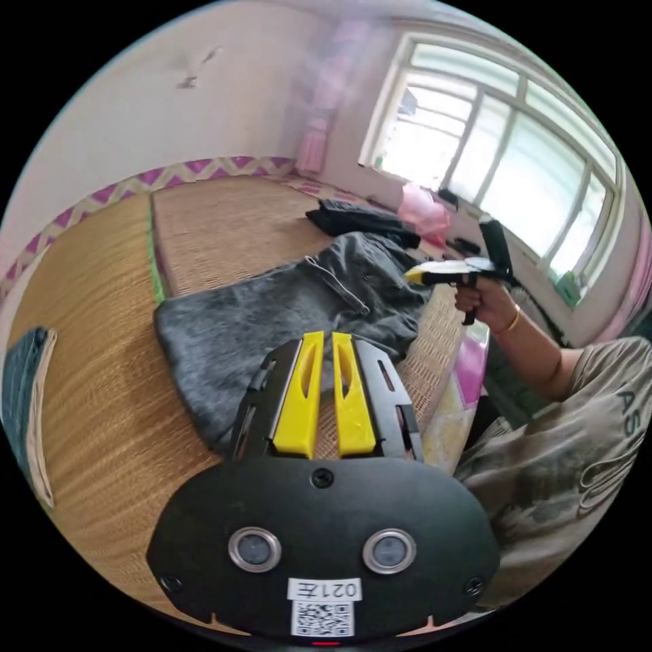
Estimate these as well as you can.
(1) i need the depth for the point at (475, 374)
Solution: about 17.7 inches
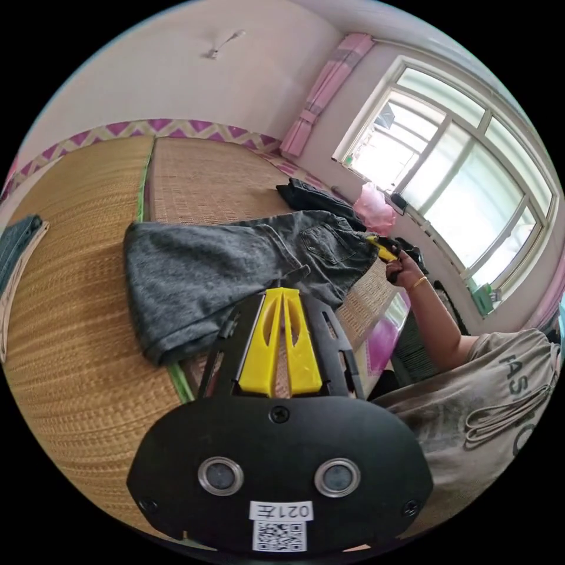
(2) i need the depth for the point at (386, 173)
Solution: about 53.2 inches
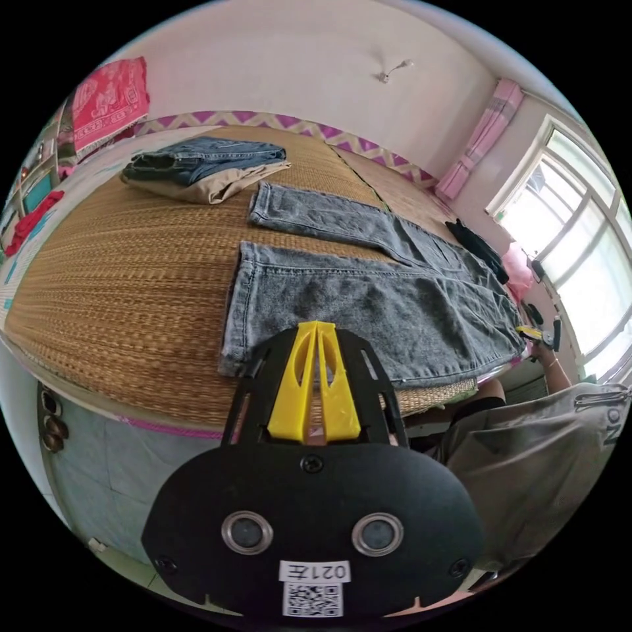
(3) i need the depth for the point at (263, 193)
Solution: about 13.4 inches
